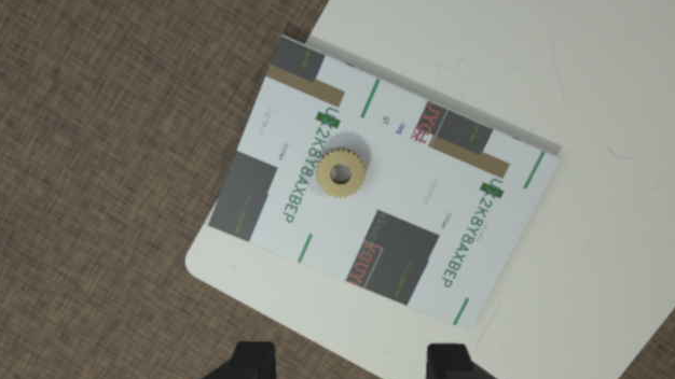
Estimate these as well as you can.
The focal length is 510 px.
[INFO] pixel (40, 274) to the book at pixel (409, 200) dist: 11 in.
[INFO] the gear at pixel (345, 184) distance from pixel (108, 344): 9 in.
[INFO] estimated depth of pixel (40, 274): 15 in.
[INFO] pixel (327, 368) to pixel (87, 294) straight line: 7 in.
[INFO] deeper of pixel (108, 344) and the gear at pixel (345, 184): Pixel (108, 344).
